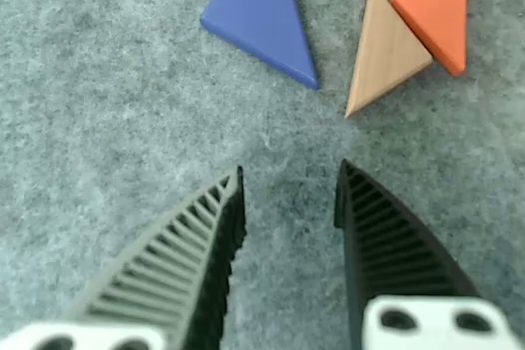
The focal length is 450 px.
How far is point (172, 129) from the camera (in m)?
0.153
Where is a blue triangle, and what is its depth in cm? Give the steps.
Pixel: (261, 3)
Edges: (203, 26), (297, 0)
Apparent size = √((297 - 203)² + (26 - 0)²) = 98 px
Physical size ≈ 3.3 cm
Distance = focal length × physical size / apparent size = 450 × 3.3 / 98 = 15.2 cm
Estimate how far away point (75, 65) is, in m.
0.157
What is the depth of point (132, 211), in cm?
14.8
